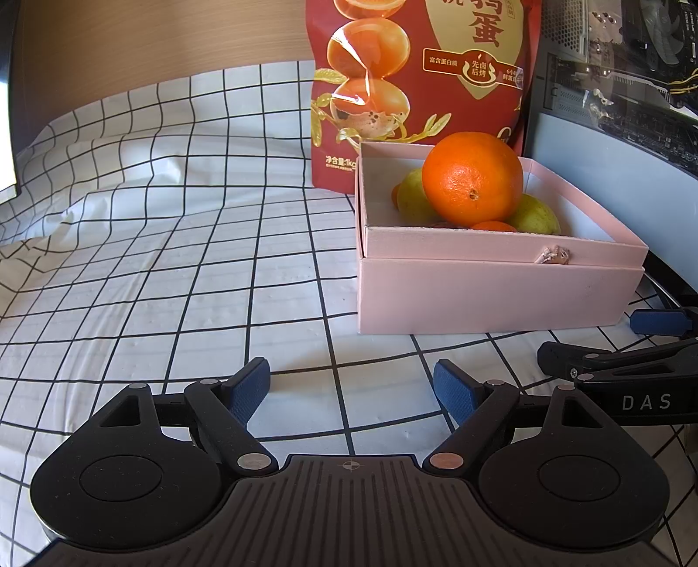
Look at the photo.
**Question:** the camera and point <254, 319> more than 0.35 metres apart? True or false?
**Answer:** false

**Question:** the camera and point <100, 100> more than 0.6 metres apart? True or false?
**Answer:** false

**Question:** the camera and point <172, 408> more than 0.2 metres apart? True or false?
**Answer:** false

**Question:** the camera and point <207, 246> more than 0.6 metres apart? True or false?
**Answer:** false

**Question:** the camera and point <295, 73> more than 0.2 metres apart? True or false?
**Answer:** true

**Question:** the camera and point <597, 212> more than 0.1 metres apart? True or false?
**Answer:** true

